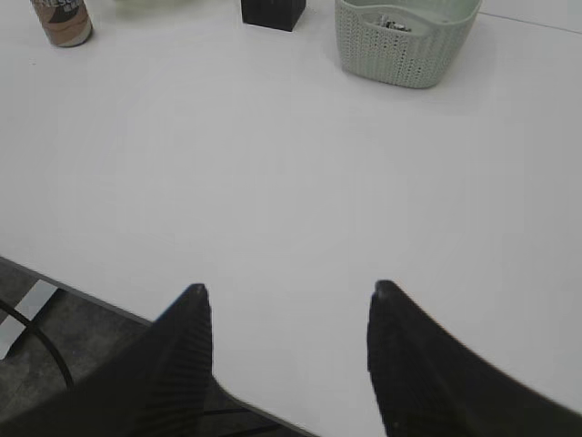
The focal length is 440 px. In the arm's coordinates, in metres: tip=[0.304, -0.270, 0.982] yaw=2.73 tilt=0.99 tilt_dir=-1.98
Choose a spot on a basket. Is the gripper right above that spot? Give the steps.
Basket: pixel (400, 51)
Where the gripper would land: (283, 412)
Gap right in the picture ≈ 0.128 m
Gap up in the picture ≈ 0.353 m
Picture right, in the arm's axes = (cos(yaw), sin(yaw)) = (cos(2.73), sin(2.73)) = (-0.916, 0.400)
Picture up, in the arm's axes = (-sin(yaw), cos(yaw)) = (-0.400, -0.916)
Move = gap right × picture right + gap up × picture up = 0.128 × (-0.916, 0.400) + 0.353 × (-0.400, -0.916) = (-0.258, -0.272) m
Target = tip + move = (0.304, -0.270) + (-0.258, -0.272) = (0.046, -0.542) m
Distance to move = √((-0.258)² + (-0.272)²) = 0.375 m
Lined up (within 0.02 m)? 0.375 ≥ 0.02, so no
